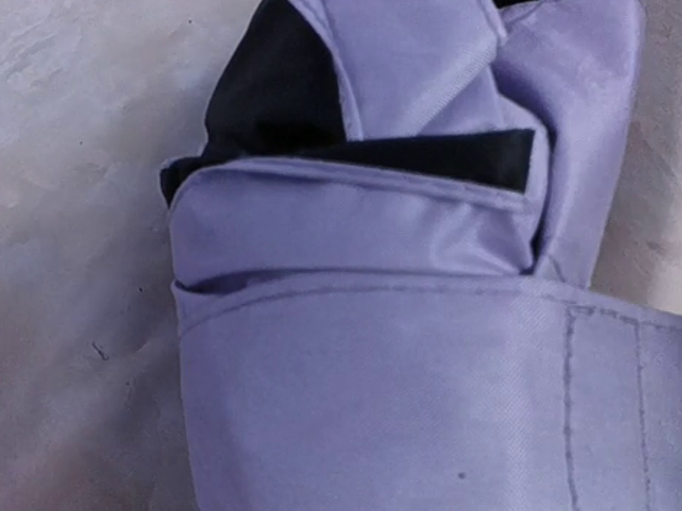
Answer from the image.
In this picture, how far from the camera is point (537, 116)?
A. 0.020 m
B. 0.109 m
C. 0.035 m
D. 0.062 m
D

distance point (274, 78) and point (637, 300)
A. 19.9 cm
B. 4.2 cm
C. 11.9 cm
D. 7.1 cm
C

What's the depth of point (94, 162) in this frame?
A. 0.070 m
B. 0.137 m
B

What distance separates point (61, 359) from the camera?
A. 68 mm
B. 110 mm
B

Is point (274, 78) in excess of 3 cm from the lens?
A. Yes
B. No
A

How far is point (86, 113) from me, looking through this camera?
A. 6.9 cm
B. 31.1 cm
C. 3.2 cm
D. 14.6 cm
D

